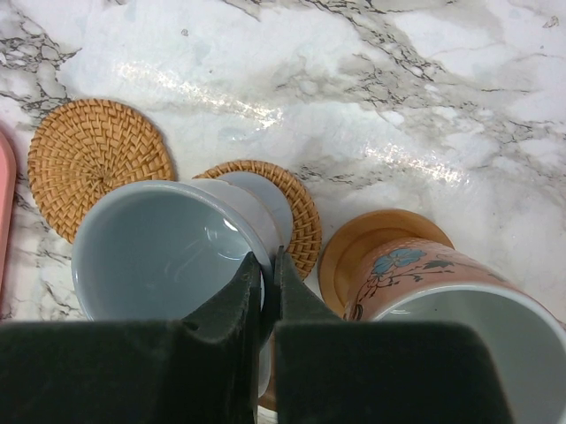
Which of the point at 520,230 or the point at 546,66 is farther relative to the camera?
the point at 520,230

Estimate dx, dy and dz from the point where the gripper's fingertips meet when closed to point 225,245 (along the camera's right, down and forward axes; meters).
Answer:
(-0.028, -0.002, 0.048)

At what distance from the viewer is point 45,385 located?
0.100 ft

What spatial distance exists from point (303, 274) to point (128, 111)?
0.510 feet

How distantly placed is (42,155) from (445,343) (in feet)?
0.918

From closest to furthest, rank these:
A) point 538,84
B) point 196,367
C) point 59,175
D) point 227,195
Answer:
point 196,367, point 227,195, point 538,84, point 59,175

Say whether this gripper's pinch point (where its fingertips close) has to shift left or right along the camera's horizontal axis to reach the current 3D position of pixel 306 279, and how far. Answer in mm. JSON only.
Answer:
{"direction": "right", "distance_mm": 20}

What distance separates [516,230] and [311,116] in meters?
0.146

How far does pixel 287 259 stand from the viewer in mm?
135

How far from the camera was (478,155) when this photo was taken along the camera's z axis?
0.208 m

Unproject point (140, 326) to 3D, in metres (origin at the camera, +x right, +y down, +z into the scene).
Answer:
(-0.015, 0.011, 0.035)

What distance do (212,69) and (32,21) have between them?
0.124 m

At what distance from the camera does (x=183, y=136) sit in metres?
0.227

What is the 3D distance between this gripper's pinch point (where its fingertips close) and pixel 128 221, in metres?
0.064

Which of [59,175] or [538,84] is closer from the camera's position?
[538,84]

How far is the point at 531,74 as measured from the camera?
19.5 cm

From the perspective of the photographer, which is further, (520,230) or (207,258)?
(520,230)

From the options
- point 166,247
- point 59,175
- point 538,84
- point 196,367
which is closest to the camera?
point 196,367

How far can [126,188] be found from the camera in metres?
0.129

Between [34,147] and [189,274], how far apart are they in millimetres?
153

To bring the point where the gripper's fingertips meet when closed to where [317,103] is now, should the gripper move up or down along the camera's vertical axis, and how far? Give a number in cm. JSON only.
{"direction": "up", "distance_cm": 8.7}

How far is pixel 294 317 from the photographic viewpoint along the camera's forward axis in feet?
0.264

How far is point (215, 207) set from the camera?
121mm

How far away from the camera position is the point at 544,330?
0.391 feet

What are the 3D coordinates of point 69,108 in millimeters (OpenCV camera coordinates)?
(-142, -70, 226)

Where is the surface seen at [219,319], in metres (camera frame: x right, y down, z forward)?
(-0.015, 0.024, 0.079)

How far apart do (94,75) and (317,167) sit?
0.158 meters
